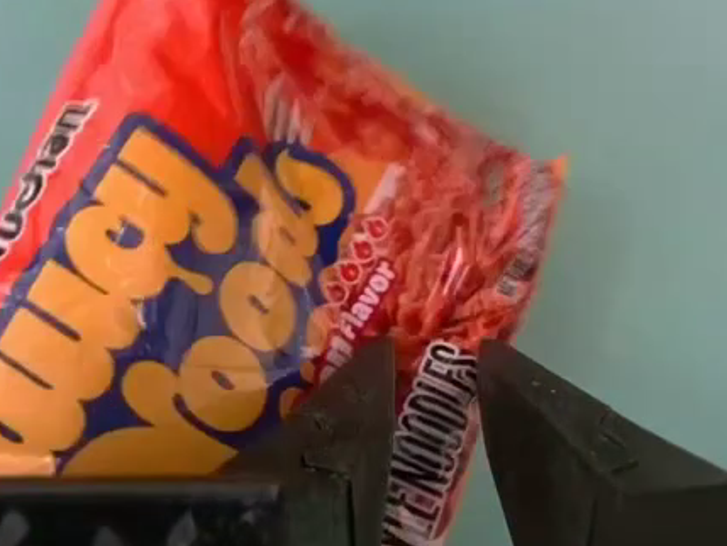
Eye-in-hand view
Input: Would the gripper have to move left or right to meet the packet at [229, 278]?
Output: left
